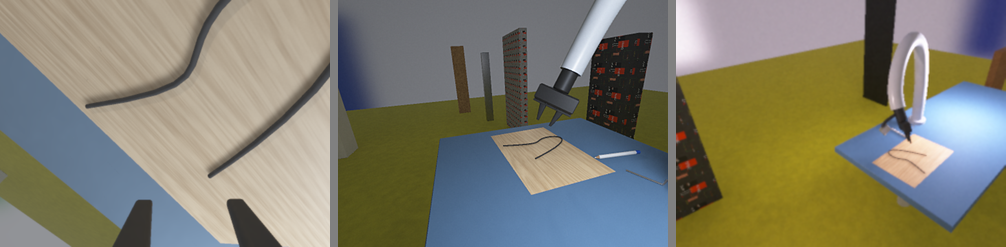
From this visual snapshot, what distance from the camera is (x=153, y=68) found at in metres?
0.155

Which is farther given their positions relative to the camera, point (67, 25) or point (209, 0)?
point (67, 25)

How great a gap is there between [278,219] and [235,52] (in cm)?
16.2

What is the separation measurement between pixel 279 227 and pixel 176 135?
131 mm

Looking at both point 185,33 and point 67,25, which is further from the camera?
point 67,25

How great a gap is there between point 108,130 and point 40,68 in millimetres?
75

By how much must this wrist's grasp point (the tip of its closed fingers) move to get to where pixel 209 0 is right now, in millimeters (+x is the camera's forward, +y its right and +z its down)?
(13, 11, -92)

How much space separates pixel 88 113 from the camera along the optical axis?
0.218 metres

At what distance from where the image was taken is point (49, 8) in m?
0.156

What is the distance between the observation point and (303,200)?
0.601ft

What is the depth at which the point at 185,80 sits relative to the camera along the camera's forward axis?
0.499ft

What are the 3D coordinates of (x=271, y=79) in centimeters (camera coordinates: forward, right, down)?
(12.9, 5.7, -2.3)

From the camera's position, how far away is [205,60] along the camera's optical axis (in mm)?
137

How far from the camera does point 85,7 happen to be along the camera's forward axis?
0.145 meters

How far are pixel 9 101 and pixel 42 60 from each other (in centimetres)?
10.0

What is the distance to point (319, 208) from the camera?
182 mm

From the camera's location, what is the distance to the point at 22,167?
241.8cm

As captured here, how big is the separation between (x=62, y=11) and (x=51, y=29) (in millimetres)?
20

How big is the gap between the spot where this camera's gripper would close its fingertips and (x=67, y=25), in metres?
0.136

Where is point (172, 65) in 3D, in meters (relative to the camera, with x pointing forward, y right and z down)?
(0.148, 0.005, -0.035)

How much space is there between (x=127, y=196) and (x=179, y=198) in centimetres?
8.3

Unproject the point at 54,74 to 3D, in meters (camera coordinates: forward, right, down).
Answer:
(0.200, -0.090, -0.040)
